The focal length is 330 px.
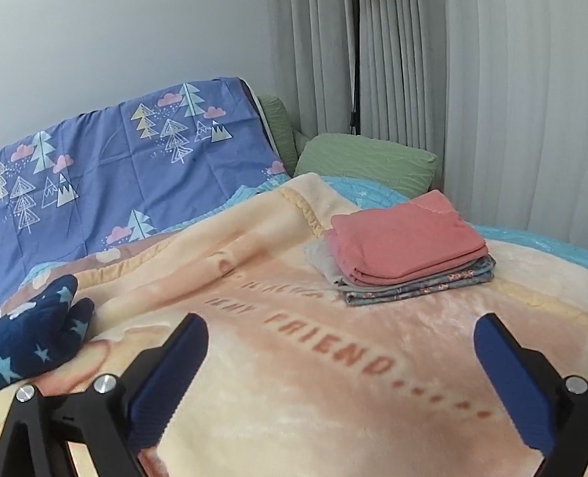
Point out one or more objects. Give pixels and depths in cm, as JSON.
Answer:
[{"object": "bare blanket", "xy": [339, 418], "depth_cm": 24.7}, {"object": "green pillow", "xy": [371, 161], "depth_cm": 94.1}]

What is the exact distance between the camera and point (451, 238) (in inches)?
15.29

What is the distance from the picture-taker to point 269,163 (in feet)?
3.802

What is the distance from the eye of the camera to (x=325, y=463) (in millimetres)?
213

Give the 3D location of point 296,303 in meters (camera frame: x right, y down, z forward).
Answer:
(0.002, 0.086, 0.420)

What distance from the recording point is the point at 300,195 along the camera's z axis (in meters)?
0.738

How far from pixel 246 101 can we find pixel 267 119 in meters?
0.121

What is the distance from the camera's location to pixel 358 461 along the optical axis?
8.20 inches

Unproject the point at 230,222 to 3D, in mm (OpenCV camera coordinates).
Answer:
(-135, -34, 679)

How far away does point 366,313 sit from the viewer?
0.357 metres

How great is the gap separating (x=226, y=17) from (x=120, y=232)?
3.571 feet

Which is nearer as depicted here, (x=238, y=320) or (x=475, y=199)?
(x=238, y=320)

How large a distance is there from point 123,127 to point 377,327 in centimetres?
105.6

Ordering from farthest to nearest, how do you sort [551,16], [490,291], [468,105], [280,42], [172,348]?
[280,42], [468,105], [551,16], [490,291], [172,348]

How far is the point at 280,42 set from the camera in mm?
1397

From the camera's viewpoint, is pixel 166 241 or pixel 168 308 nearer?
pixel 168 308

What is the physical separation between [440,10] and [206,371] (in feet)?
3.602

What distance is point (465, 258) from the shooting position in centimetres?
36.5
